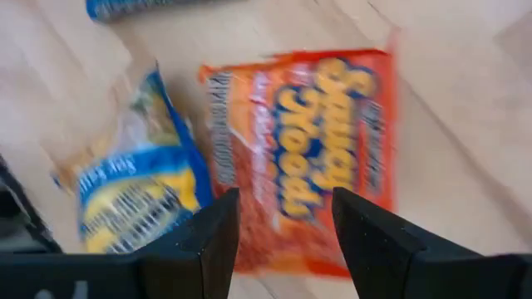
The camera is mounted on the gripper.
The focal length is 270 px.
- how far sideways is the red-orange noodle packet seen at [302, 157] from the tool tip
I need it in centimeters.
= 1.4 right
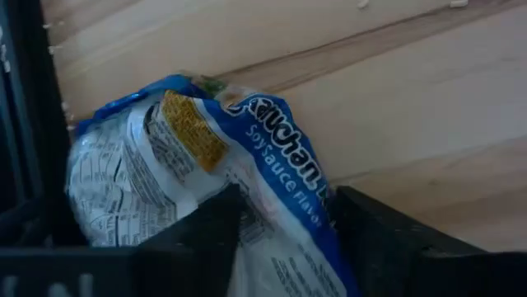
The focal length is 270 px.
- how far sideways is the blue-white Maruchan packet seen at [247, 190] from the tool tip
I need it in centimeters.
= 1.7 left
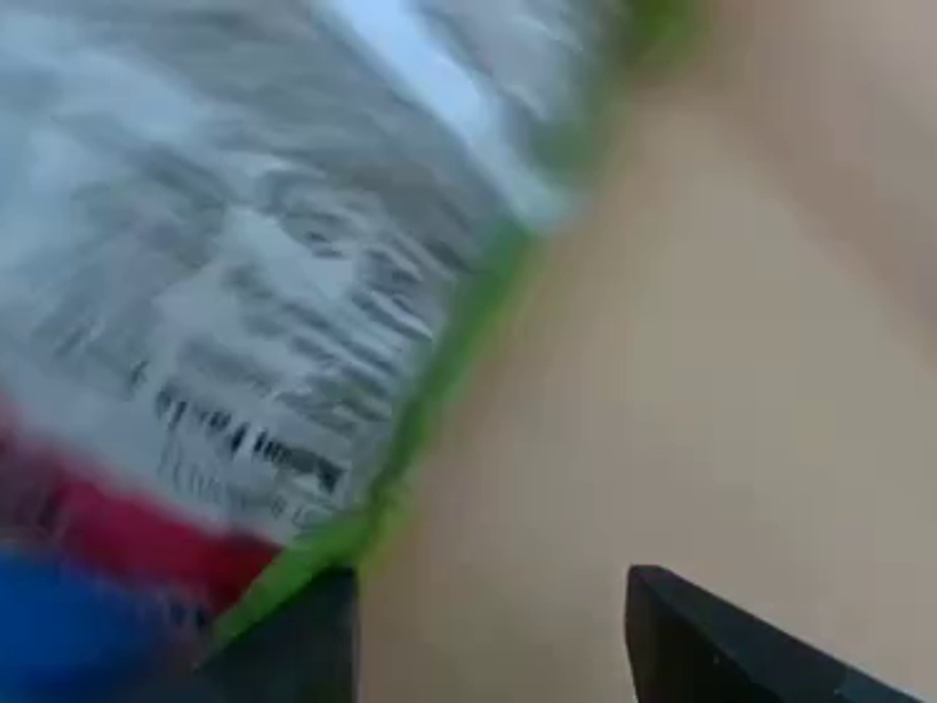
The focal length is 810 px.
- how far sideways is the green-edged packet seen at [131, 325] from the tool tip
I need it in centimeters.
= 5.2 left
